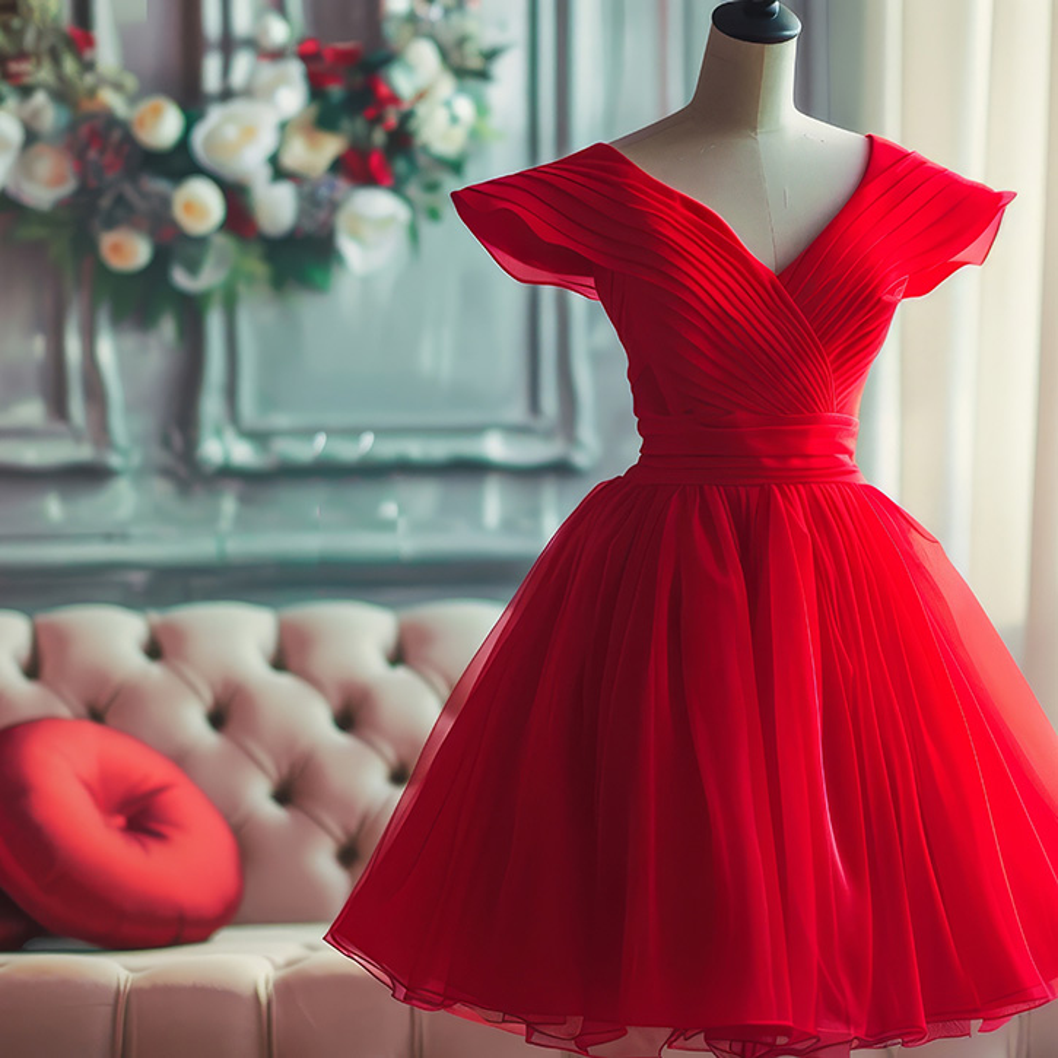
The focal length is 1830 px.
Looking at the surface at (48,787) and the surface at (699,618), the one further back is the surface at (48,787).
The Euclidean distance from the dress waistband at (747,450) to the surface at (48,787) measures 3.9 feet.
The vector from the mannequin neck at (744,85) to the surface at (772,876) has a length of 2.6 feet.
